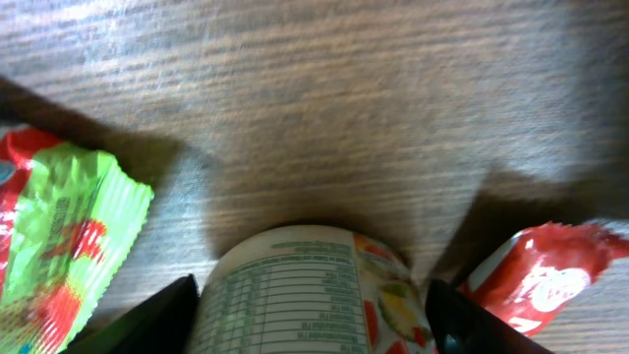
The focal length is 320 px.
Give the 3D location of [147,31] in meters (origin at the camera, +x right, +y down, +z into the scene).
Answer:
(-0.035, -0.031, 0.068)

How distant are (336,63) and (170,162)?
5.0cm

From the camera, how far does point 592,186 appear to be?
0.273ft

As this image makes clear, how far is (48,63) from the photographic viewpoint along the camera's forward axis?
0.07 m

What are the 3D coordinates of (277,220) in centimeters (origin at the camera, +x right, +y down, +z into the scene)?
(-1.0, 1.3, 9.3)

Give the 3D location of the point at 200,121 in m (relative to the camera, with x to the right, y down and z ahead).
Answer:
(-0.028, -0.013, 0.079)

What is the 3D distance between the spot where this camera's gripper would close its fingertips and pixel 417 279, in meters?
0.04

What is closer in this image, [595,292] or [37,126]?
[37,126]

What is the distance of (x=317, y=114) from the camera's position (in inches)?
3.00

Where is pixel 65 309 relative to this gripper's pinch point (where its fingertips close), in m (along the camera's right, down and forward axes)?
(-0.076, 0.007, 0.003)

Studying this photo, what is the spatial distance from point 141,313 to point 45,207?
0.103 feet

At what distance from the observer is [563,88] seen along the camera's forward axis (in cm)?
7.0

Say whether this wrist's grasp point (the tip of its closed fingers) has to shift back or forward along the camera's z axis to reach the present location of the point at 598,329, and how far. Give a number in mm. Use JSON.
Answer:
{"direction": "forward", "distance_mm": 21}

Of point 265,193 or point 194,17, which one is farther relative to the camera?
point 265,193

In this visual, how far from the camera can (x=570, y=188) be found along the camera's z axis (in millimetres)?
84

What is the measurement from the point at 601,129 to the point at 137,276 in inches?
5.59

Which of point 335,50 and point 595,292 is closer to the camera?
point 335,50

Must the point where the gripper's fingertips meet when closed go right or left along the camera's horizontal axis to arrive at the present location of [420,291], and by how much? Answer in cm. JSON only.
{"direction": "right", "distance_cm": 3.7}

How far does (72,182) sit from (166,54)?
0.04m

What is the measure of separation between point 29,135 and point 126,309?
0.08 meters

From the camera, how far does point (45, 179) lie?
6.8cm

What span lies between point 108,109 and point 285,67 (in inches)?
1.78

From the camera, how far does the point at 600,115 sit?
7.3 cm

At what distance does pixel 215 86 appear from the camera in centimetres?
7.4

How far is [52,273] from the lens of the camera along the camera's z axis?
87 millimetres
